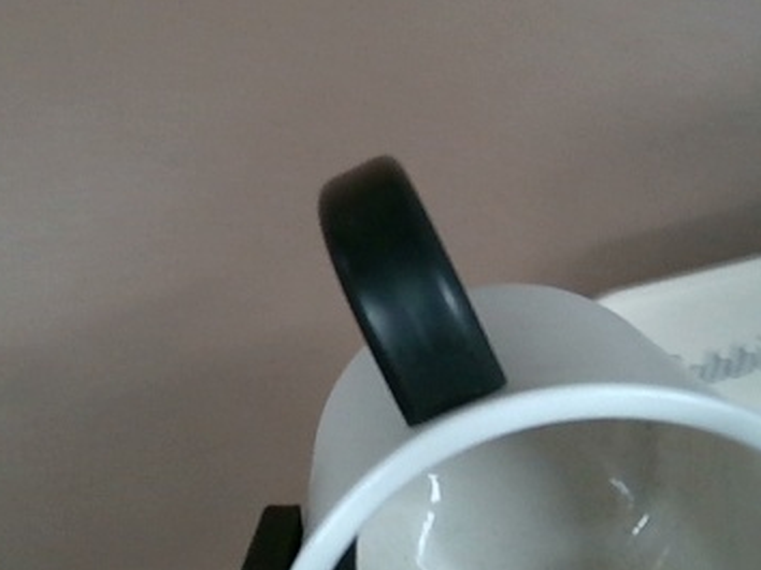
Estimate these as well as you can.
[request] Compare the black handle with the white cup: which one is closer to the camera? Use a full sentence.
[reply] Of the black handle and the white cup, the one in front from the camera's view is the black handle.
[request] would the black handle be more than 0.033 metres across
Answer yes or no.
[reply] No.
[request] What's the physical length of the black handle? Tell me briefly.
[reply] Physically, the black handle is about 0.037 metres in length.
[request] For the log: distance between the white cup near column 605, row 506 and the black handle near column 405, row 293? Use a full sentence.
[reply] The distance of the white cup near column 605, row 506 from the black handle near column 405, row 293 is about 0.110 metres.
